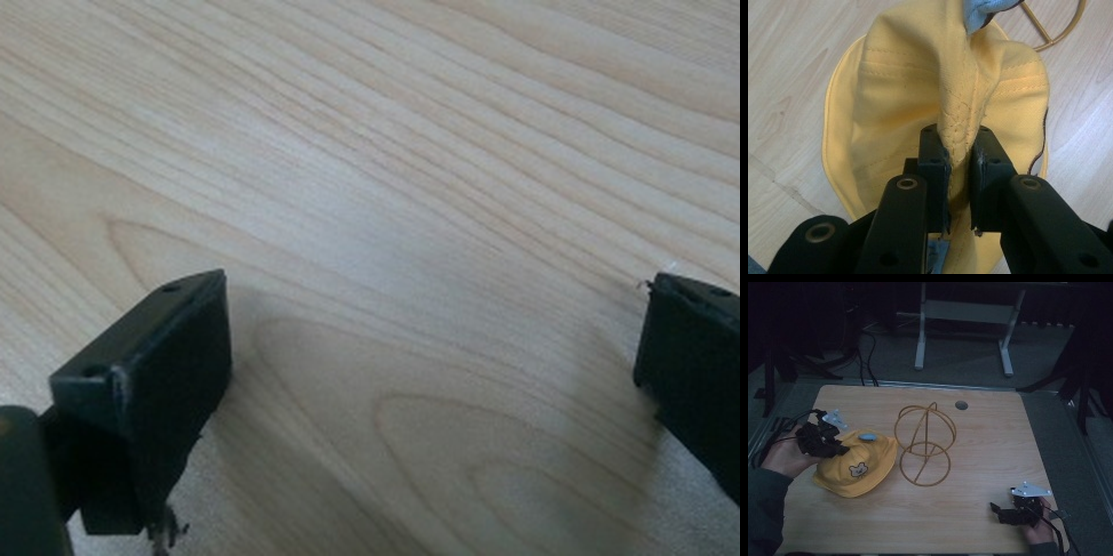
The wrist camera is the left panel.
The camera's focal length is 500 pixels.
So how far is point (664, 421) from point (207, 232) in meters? 0.101
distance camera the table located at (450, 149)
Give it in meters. 0.127
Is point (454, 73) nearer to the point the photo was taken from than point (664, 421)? no
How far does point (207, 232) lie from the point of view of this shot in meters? 0.118
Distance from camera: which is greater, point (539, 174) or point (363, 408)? point (539, 174)
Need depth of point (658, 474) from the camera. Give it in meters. 0.092
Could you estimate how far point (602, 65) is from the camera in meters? 0.140
